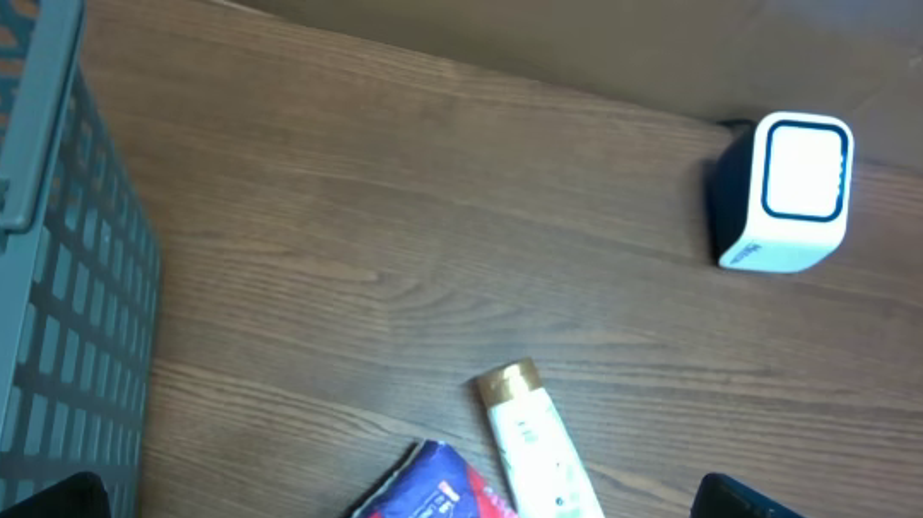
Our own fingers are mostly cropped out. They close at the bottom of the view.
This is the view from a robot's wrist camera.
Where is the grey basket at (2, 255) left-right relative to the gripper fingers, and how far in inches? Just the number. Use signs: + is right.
-5.8

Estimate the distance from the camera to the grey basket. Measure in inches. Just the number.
8.2

